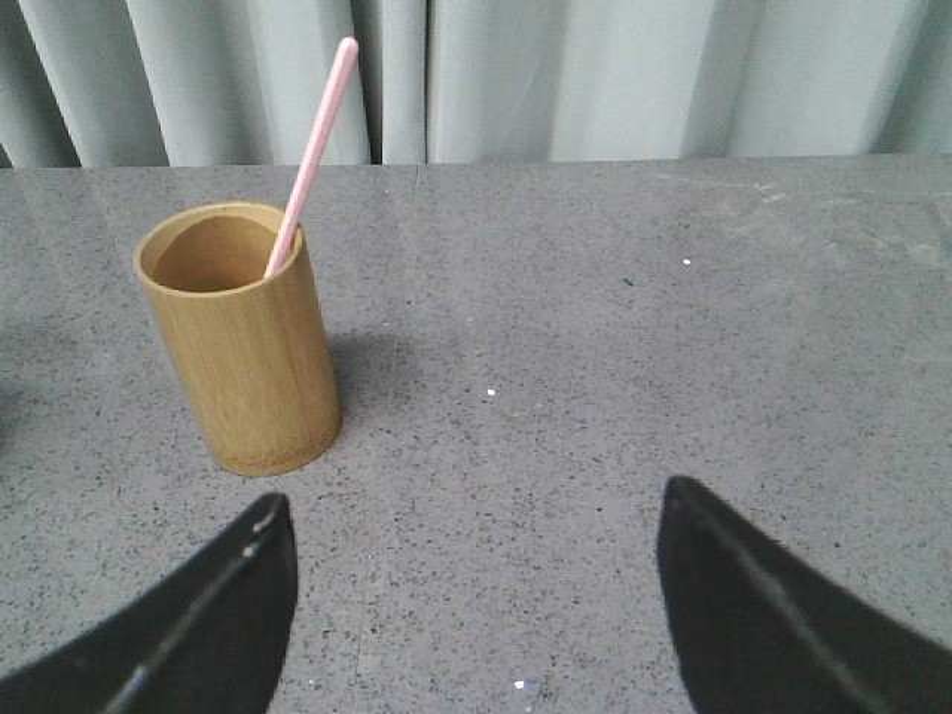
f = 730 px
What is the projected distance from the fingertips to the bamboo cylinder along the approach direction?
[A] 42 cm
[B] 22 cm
B

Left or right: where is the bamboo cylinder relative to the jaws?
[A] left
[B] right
A

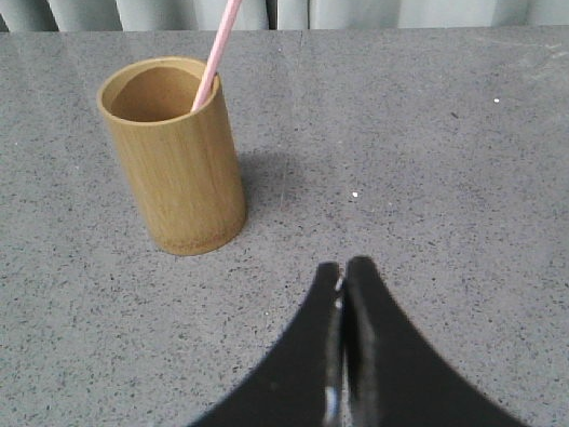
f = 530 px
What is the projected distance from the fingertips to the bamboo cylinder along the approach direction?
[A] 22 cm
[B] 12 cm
A

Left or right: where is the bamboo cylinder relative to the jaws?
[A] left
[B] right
A

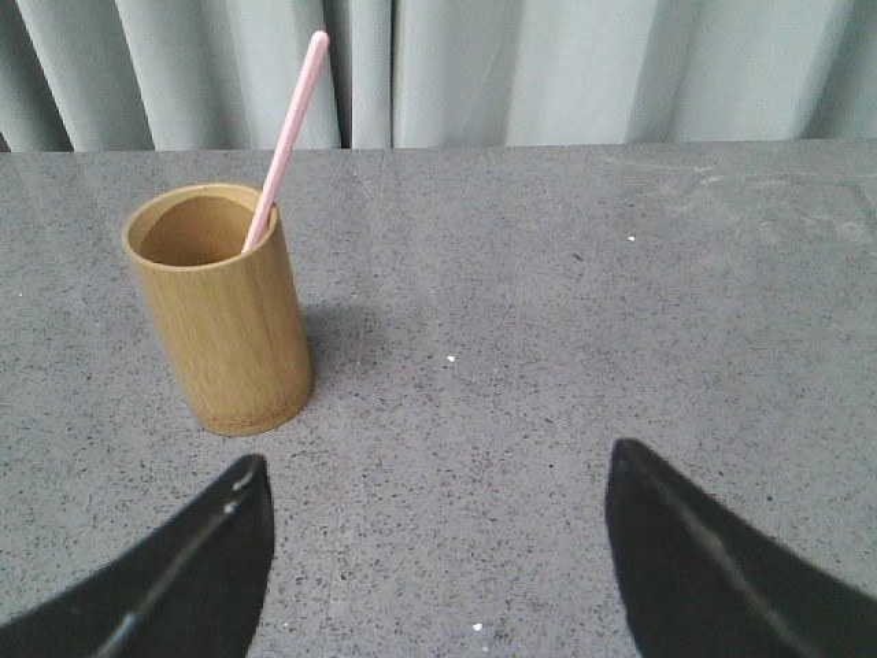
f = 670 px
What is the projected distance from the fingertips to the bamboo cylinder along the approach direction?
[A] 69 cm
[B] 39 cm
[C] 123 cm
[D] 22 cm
D

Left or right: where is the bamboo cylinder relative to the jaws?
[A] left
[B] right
A

